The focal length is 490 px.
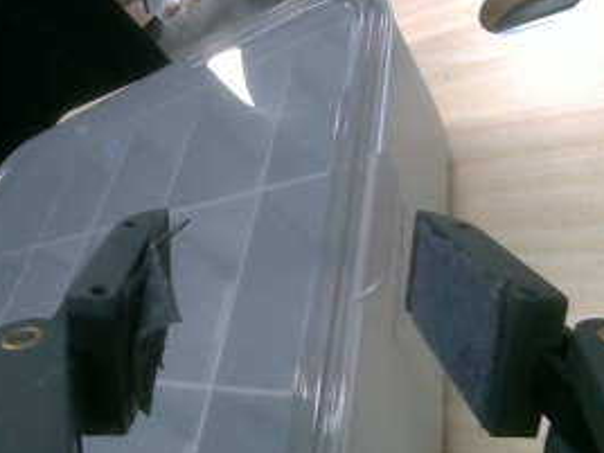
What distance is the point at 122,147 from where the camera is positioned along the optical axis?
28.4cm

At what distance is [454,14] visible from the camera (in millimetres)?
280

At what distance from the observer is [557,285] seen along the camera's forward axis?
182 mm

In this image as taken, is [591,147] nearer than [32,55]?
Yes

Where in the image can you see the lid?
(219, 201)

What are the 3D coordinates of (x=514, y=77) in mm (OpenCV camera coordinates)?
(97, -69, 236)

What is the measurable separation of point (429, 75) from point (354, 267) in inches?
7.05

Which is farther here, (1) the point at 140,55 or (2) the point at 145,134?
(1) the point at 140,55

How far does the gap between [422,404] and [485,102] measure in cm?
14.5

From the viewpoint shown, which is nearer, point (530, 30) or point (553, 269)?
point (553, 269)

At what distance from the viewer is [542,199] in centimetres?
20.1

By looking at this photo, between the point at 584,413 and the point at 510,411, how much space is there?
0.50 inches

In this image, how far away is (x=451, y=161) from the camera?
23.2 cm

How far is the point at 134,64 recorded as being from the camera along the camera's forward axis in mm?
1289

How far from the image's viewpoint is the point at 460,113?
9.55 inches

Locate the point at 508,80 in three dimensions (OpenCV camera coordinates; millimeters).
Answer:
(95, -68, 238)

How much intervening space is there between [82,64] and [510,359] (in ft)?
4.431

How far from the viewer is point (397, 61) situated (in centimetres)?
18.3
